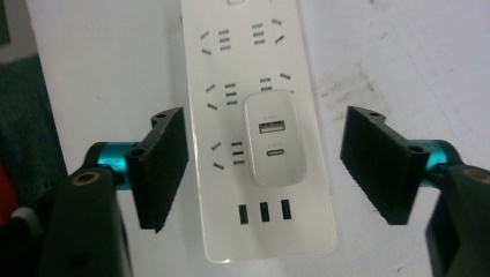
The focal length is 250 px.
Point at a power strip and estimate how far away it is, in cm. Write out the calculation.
Pixel: (266, 222)
Opposite edges: (193, 132), (316, 118)
Size in pixels = √((316 - 193)² + (132 - 118)²) = 124 px
Actual size ≈ 8.5 cm
Distance = focal length · actual size / size in pixels = 250 · 8.5 / 124 = 17.1 cm
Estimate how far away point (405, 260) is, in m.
0.176
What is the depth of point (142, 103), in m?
0.217
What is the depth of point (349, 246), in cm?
18.1
